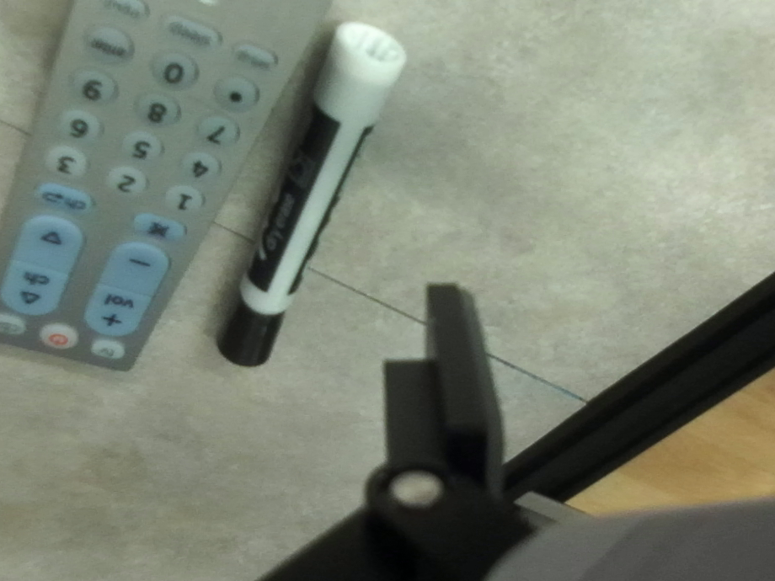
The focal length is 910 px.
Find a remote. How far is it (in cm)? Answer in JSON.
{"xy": [152, 125], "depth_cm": 21.3}
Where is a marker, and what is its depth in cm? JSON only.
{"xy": [303, 199], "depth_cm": 24.5}
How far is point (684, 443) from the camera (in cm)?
37.5
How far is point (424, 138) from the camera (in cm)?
25.4
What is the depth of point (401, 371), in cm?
13.6
